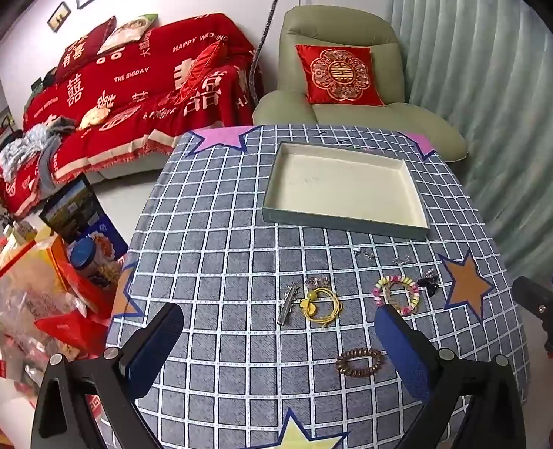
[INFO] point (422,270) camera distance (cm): 31.5
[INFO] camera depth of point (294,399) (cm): 21.2
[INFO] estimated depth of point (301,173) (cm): 45.8
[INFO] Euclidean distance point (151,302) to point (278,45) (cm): 169.3
